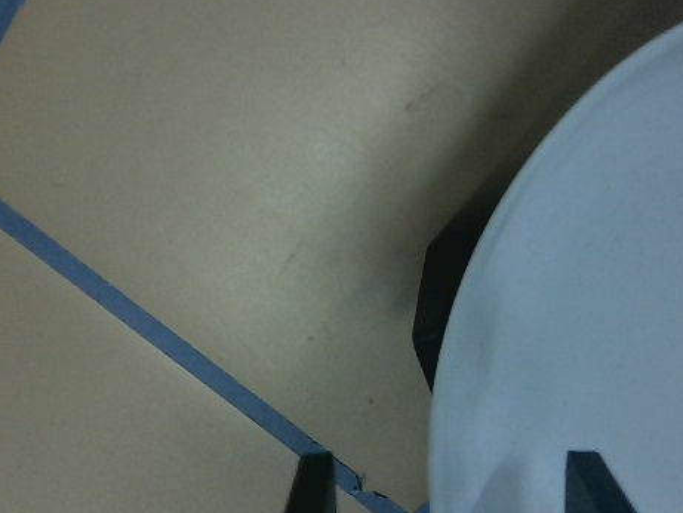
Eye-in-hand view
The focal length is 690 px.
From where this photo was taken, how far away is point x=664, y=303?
I'd estimate 19.1cm.
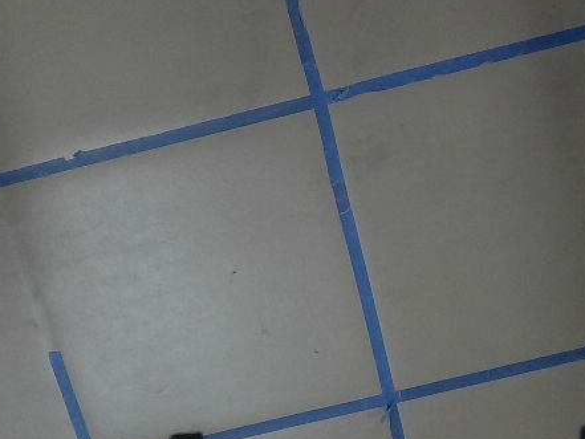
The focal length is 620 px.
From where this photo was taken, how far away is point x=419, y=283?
I'd estimate 46.8cm.
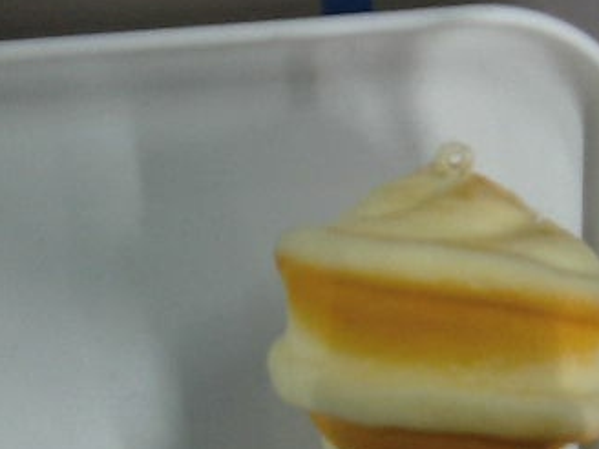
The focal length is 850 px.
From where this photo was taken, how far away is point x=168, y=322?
I'd estimate 18.8cm.
